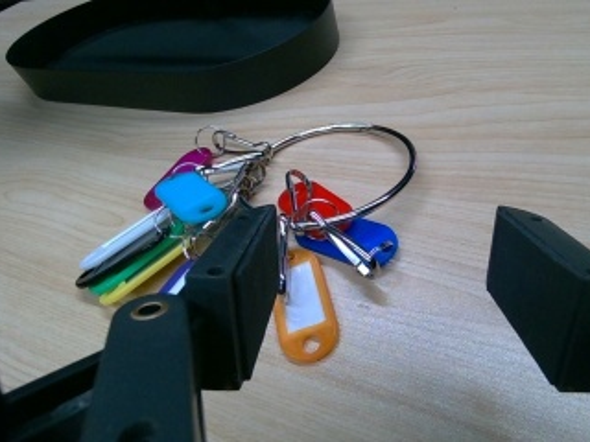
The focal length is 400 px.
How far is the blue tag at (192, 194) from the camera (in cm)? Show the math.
True size ≈ 2.1 cm
Opposite edges: (173, 214), (206, 181)
Size in the image = √((206 - 173)² + (214 - 181)²) = 47 px
Distance = focal length × true size / size in the image = 400 × 2.1 / 47 = 17.9 cm
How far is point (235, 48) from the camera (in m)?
0.324
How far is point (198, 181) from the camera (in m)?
0.187
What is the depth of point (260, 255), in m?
0.087
